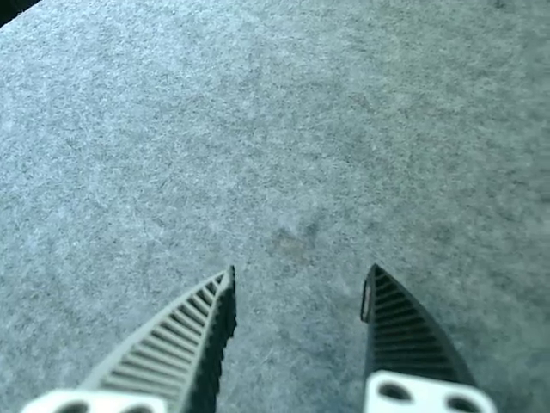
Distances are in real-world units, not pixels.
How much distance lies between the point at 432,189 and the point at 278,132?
0.08 metres

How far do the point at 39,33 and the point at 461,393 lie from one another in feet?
1.12

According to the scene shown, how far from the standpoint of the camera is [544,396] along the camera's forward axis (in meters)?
0.14

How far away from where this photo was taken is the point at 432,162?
0.601ft

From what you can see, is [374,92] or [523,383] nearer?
[523,383]

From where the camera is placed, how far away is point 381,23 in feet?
0.73

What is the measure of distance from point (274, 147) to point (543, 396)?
6.07 inches

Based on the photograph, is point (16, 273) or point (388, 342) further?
point (16, 273)

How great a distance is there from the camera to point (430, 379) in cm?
8.1

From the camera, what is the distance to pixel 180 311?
0.10 m

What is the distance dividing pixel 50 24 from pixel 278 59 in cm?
18.8

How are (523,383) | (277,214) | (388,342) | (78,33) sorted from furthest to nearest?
(78,33), (277,214), (523,383), (388,342)

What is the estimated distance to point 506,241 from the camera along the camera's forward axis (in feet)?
0.54

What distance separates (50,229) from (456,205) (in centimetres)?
20.8

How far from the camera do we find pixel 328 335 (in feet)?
0.53

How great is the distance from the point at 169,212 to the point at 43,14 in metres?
0.22

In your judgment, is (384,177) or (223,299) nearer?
(223,299)

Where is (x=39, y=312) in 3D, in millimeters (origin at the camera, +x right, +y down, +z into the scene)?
(-116, 51, 193)

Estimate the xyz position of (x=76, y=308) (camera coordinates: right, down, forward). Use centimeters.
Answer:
(-9.6, 4.8, 19.0)

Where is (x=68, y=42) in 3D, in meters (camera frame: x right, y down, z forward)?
(-0.146, -0.118, 0.277)

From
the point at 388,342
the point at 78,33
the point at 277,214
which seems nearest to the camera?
the point at 388,342

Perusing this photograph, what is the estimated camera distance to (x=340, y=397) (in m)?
0.15

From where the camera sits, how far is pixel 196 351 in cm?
9.0
